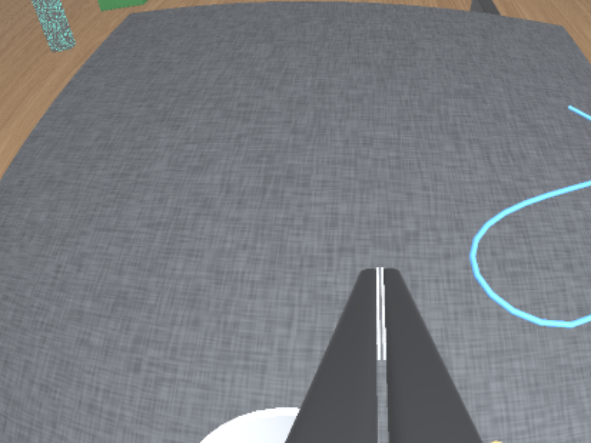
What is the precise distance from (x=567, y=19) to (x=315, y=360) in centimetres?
258.3

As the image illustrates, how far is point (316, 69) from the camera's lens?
1.331 ft

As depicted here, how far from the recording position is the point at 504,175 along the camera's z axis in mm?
298

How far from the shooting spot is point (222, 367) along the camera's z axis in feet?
0.77

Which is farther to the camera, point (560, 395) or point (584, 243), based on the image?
point (584, 243)

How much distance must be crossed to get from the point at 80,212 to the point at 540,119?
0.44 metres

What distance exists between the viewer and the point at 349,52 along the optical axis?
0.42 metres

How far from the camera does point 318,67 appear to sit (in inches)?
16.03

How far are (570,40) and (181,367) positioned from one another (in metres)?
0.61

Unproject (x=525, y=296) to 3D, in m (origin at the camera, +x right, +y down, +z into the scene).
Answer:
(0.153, 0.054, 0.236)

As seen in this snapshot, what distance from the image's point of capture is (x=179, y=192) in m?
0.32

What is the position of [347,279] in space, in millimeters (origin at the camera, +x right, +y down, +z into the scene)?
(34, 38, 262)

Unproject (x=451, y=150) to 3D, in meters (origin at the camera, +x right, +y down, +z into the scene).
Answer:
(0.133, -0.061, 0.320)

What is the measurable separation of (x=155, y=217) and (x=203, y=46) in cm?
26.0

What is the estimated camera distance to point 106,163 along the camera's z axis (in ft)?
1.16

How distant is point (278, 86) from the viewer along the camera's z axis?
15.45 inches

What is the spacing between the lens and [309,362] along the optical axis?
0.23m

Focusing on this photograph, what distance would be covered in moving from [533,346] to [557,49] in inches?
16.55

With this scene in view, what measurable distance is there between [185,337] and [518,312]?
217mm
